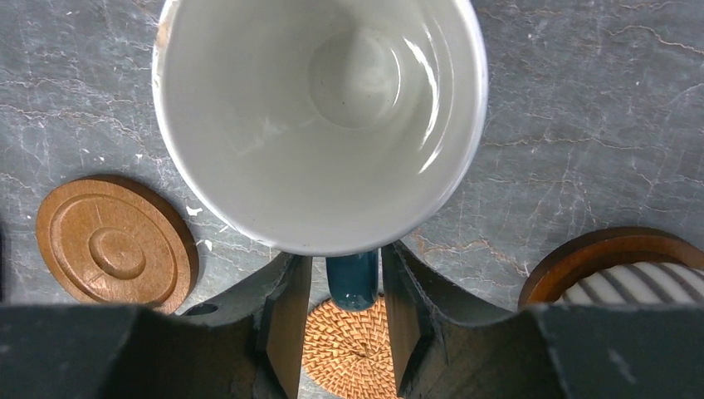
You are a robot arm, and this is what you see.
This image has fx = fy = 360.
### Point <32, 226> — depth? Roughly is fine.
That's 25 cm.

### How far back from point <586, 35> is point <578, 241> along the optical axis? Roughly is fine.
by 3 cm

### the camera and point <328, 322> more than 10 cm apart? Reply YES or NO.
YES

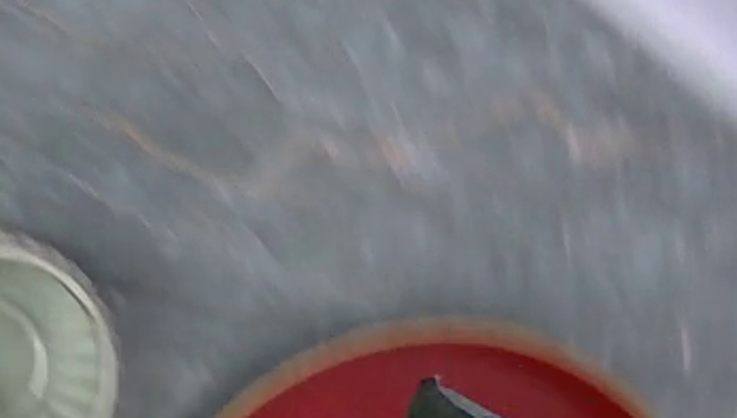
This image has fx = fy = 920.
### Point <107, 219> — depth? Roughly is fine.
That's 37 cm.

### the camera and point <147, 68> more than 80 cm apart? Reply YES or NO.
NO

